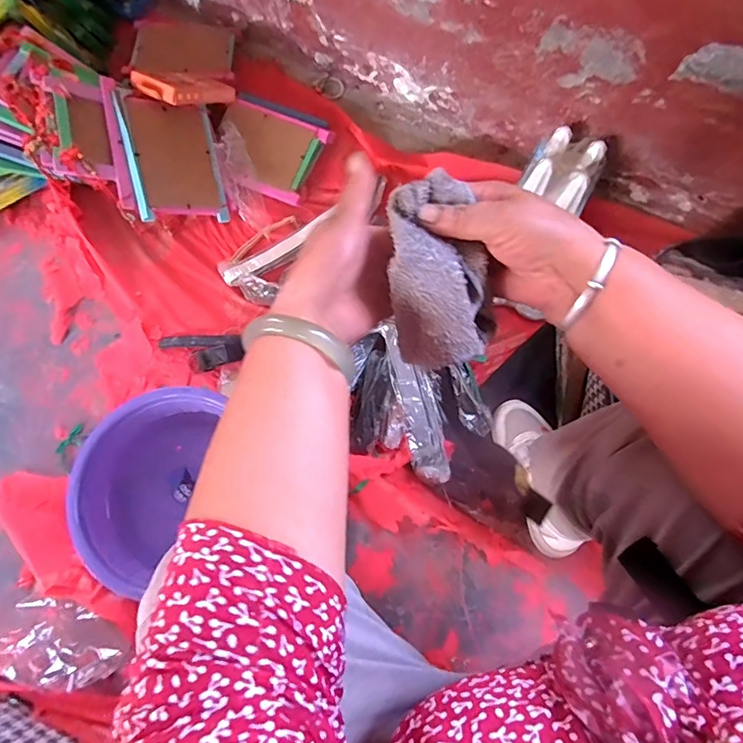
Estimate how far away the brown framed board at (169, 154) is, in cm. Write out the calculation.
Opposite edges: (120, 87), (150, 221)
True size ≈ 24.5 cm
Apparent size = √((150 - 120)² + (221 - 87)²) = 137 px
Focal length ≈ 470 px
Distance from the camera = focal length × true size / apparent size = 470 × 24.5 / 137 = 84.1 cm
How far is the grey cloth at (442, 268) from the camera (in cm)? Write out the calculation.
Opposite edges: (435, 169), (452, 365)
True size ≈ 13.5 cm
Apparent size = √((452 - 435)² + (365 - 169)²) = 197 px
Distance from the camera = focal length × true size / apparent size = 470 × 13.5 / 197 = 32.2 cm
